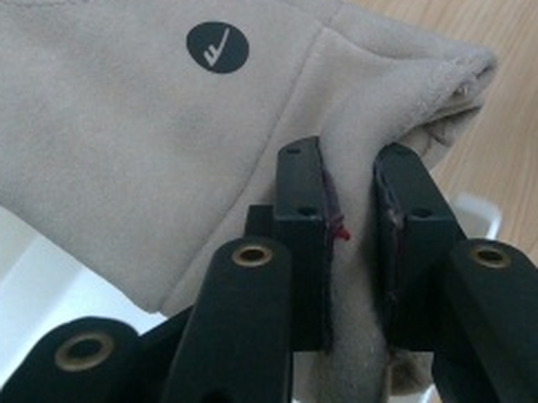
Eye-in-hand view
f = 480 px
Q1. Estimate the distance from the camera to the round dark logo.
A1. 13.4 cm

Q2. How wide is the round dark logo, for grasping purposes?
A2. 1.7 cm

